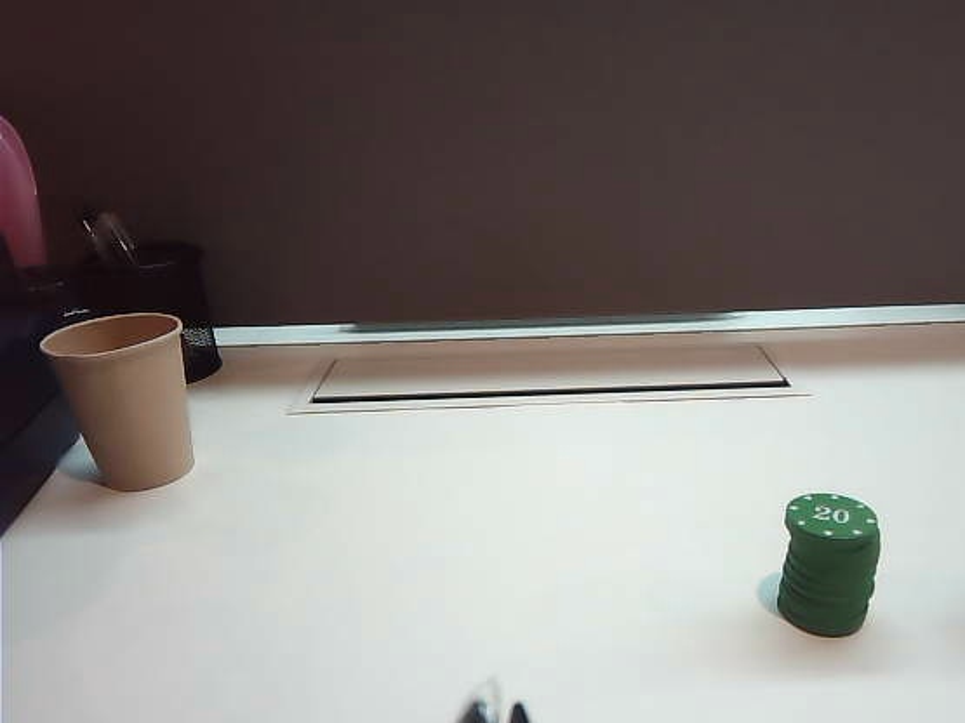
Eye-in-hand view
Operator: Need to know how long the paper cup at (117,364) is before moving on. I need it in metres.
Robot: 0.106 metres
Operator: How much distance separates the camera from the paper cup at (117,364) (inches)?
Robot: 17.0 inches
